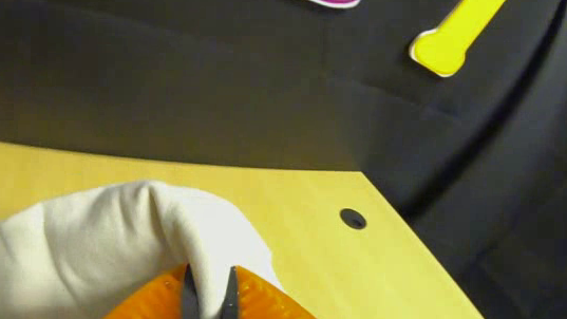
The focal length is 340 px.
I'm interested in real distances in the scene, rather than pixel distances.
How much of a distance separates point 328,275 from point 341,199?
0.186 meters

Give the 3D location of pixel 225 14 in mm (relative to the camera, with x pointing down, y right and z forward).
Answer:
(-151, -50, 280)

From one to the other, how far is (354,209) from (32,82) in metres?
0.508

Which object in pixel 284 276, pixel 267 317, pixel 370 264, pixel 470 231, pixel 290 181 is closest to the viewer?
pixel 267 317

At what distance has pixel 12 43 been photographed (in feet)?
0.700

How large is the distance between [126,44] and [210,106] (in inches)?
5.21

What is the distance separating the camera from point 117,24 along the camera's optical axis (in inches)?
9.69

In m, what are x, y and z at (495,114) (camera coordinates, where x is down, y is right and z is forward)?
(-0.091, 0.474, 0.635)

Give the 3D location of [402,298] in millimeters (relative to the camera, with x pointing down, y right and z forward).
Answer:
(221, 174, 419)

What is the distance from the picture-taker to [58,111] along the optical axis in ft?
0.995

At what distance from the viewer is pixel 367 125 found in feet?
1.734

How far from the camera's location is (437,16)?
38.4cm

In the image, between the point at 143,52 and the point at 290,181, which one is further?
the point at 290,181

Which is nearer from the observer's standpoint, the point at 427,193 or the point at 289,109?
the point at 289,109

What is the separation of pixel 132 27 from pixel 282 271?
0.343 metres

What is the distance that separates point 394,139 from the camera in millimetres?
594

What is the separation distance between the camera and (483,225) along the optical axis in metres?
0.663

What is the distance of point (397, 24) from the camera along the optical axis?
372 millimetres

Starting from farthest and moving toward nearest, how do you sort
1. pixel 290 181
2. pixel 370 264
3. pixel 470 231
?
1. pixel 470 231
2. pixel 290 181
3. pixel 370 264

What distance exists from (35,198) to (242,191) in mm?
279

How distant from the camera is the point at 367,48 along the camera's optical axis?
38.5cm

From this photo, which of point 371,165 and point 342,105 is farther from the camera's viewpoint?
point 371,165

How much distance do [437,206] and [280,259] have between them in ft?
1.696
